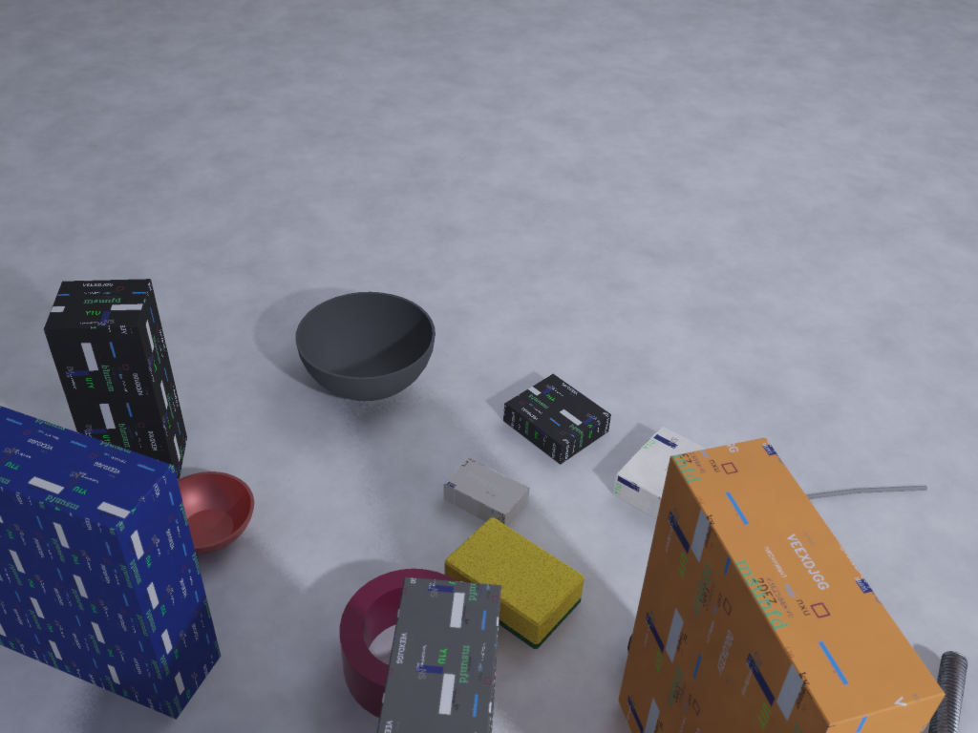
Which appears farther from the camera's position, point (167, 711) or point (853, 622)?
point (167, 711)

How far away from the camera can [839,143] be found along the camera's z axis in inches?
59.15

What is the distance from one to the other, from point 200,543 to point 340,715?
0.21 meters

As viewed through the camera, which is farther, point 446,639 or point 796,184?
point 796,184

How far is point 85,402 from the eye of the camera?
869mm

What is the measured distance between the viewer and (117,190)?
4.397 feet

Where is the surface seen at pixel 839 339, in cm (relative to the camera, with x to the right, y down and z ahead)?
(39.8, -3.1, 114.9)

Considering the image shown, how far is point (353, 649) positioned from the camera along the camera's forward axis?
0.77 m

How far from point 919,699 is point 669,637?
195mm

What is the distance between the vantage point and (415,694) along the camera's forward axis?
0.55 meters

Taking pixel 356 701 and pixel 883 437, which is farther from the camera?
pixel 883 437

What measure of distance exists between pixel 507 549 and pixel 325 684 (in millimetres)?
185

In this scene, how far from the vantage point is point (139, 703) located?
0.78m

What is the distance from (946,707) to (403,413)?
1.810ft

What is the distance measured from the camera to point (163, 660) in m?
0.73

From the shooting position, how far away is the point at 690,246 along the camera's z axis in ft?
4.21

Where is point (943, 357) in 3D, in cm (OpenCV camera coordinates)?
(50.7, -1.0, 113.0)
